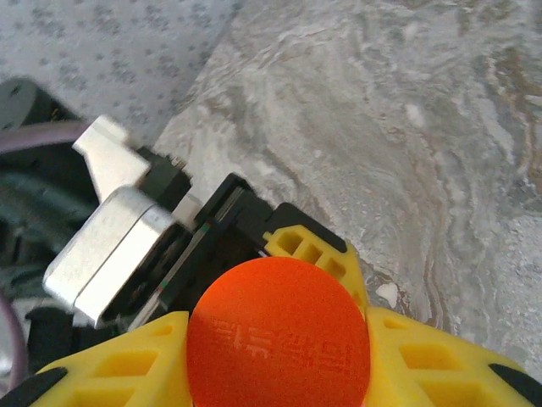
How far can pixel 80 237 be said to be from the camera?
0.342 feet

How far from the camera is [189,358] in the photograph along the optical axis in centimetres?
6.7

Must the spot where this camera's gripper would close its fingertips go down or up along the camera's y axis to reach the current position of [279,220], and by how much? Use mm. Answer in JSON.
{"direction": "up", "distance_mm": 27}

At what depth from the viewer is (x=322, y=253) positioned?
15.8 centimetres

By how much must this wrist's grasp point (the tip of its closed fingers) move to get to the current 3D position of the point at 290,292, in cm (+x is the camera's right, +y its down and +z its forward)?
(0.3, -1.4, -1.4)

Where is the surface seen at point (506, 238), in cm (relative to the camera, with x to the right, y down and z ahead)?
(18.3, 2.7, 25.7)

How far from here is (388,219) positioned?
0.320 metres

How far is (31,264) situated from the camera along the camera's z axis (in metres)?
0.191

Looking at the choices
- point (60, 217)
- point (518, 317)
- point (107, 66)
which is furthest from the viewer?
point (107, 66)

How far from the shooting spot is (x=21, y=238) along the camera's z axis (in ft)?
0.602

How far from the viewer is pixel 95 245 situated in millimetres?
103

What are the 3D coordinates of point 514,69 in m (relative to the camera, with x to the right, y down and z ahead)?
(0.216, -0.120, 0.291)

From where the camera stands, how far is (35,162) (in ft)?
0.516

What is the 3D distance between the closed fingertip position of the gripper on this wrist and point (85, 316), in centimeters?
5.9

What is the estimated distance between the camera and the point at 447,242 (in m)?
0.281

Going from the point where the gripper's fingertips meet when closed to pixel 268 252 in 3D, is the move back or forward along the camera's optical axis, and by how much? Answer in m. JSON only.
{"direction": "forward", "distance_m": 0.063}

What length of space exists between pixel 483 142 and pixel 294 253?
9.18 inches

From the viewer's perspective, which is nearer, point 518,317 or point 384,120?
point 518,317

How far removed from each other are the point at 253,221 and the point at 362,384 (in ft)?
0.341

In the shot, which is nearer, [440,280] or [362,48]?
[440,280]

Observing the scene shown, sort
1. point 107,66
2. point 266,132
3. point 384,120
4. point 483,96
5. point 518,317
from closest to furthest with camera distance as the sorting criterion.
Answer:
point 518,317 < point 483,96 < point 384,120 < point 266,132 < point 107,66

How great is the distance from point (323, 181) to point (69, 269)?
307 mm

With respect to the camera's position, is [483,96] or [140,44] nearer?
[483,96]

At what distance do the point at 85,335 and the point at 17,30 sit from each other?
0.477 meters

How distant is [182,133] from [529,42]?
19.72 inches

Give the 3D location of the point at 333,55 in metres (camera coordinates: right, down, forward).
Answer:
(0.080, -0.195, 0.432)

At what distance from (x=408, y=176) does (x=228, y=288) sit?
0.282 meters
